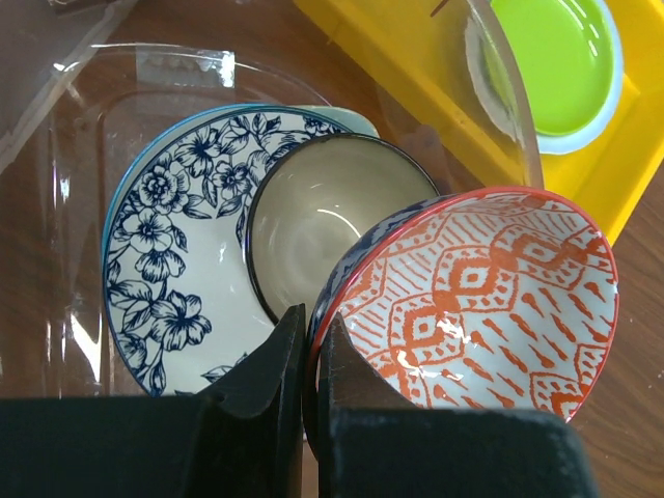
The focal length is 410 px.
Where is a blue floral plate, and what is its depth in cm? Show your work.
Position in the image: (185, 313)
Opposite edges: (144, 388), (254, 108)
Span in pixels = √((254 - 144)² + (388 - 108)²) = 301 px
Actual span ≈ 18.0 cm
Distance from the camera = focal length · actual span / span in pixels = 410 · 18.0 / 301 = 24.5 cm
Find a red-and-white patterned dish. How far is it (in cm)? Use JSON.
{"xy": [482, 305], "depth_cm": 17.1}
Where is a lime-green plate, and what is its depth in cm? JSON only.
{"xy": [558, 38], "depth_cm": 38.0}
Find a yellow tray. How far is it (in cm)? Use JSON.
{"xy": [388, 35], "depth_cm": 28.4}
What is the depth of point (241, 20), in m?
0.330
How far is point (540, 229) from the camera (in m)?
0.146
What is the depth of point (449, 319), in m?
0.173
